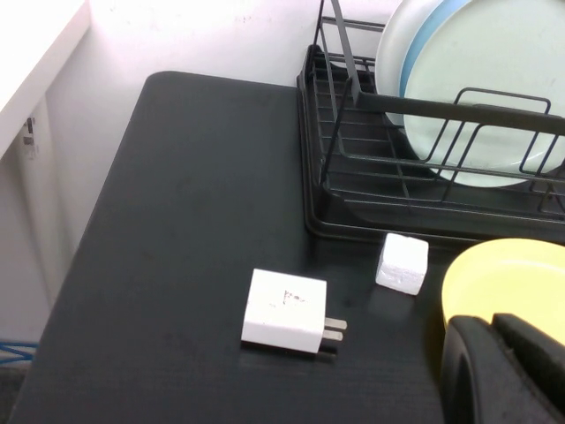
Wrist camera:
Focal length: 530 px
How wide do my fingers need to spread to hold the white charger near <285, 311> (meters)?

0.051

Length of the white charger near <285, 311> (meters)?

0.073

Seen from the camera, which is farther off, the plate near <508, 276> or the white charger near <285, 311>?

plate

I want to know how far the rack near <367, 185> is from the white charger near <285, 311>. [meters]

0.195

